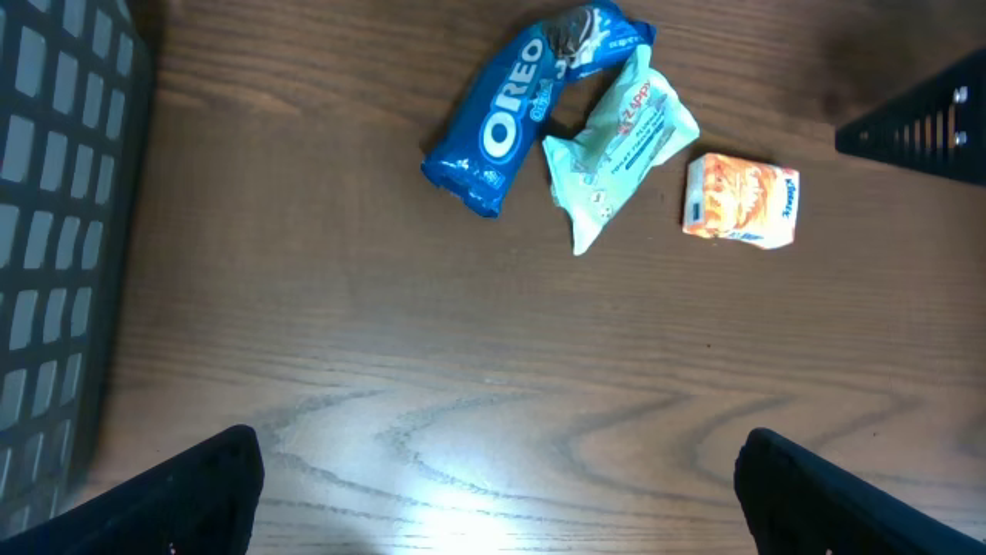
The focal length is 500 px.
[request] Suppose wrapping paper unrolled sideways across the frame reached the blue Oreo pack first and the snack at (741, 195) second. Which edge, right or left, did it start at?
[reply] Left
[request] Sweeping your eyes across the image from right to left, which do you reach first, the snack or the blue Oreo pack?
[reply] The snack
